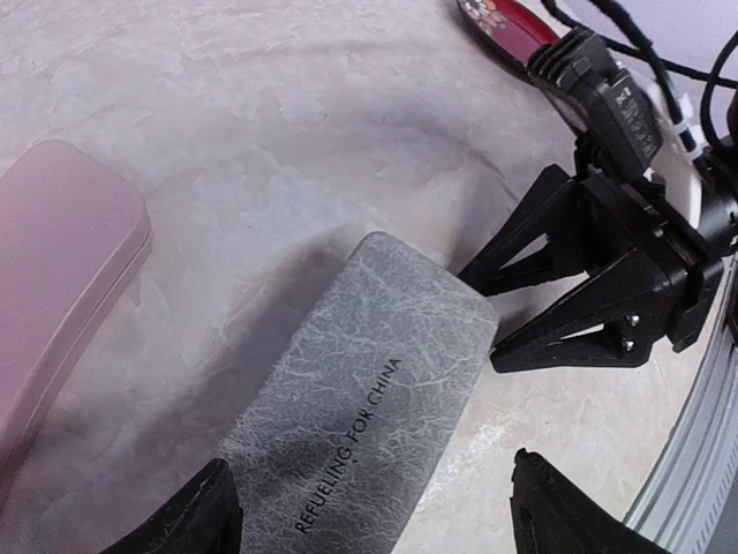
The grey case located at (369,382) sits 0.134 metres from the camera.
The pink case located at (58,266) sits 0.111 metres from the camera.
The spot at pixel (626,387) sits 0.235 metres from the camera.
The spot at pixel (45,484) sits 0.106 metres from the camera.
The spot at pixel (450,53) sits 0.299 metres from the camera.
The spot at pixel (503,126) sits 0.283 metres from the camera.
From where the picture was taken, the spot at pixel (703,431) is about 0.258 metres away.
